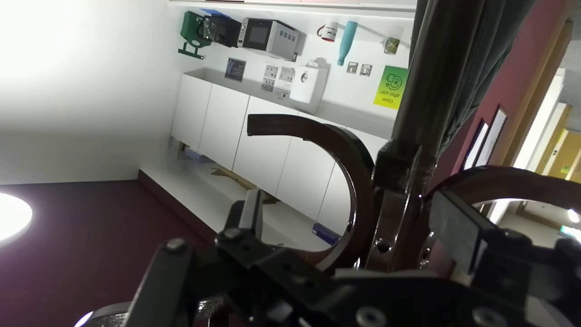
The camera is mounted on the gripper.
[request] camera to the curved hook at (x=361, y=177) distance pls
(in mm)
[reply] around 259 millimetres
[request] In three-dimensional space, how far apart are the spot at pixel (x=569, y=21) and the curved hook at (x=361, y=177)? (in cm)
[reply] around 423.2 centimetres
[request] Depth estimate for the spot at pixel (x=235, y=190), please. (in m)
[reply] around 3.131 metres
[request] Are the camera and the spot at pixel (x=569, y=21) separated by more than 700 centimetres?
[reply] no
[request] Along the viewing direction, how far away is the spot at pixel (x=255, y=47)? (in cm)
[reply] around 260.7 centimetres
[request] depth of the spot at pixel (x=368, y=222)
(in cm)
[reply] around 26.7 centimetres
